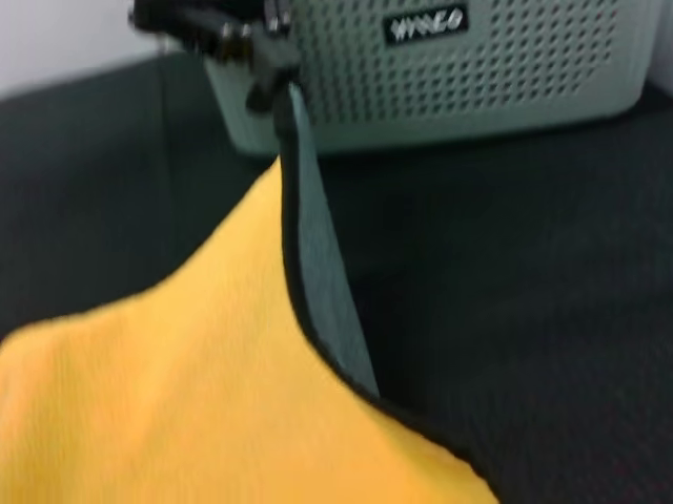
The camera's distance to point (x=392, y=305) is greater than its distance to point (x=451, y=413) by 6 centimetres.
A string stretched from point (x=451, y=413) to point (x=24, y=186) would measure 40 centimetres.
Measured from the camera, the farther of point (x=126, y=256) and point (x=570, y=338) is point (x=126, y=256).
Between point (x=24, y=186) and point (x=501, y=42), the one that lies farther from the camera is point (x=24, y=186).
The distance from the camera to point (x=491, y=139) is 50 centimetres.
